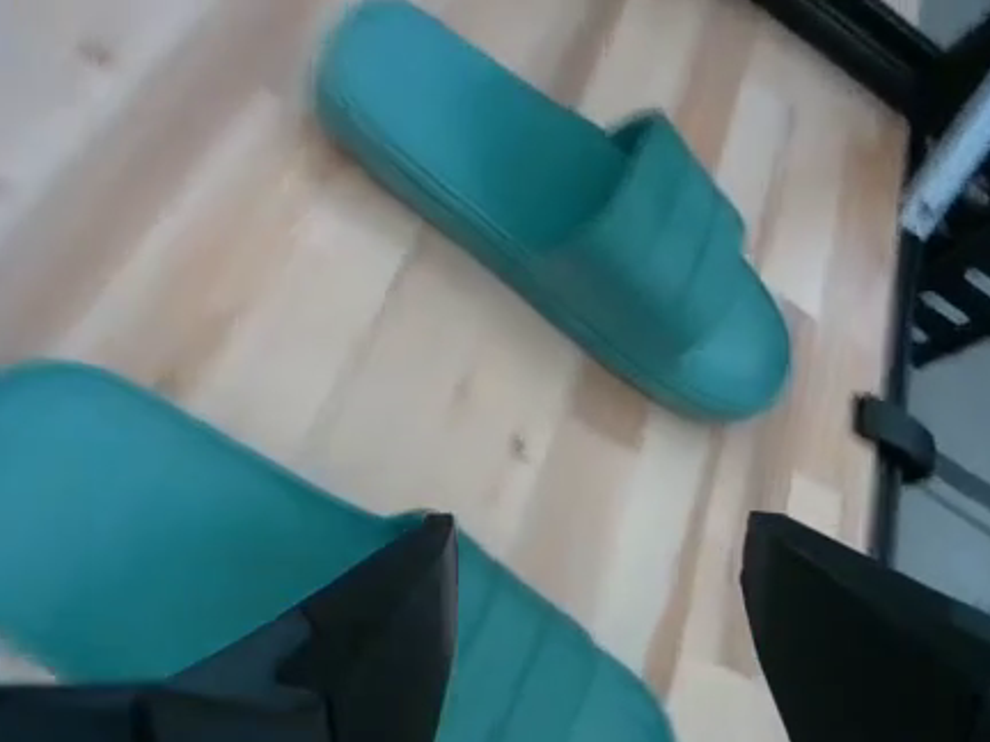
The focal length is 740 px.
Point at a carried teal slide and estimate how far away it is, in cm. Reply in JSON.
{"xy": [672, 285], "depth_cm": 31.7}
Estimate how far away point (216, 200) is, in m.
0.30
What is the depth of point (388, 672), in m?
0.07
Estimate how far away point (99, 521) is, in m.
0.22
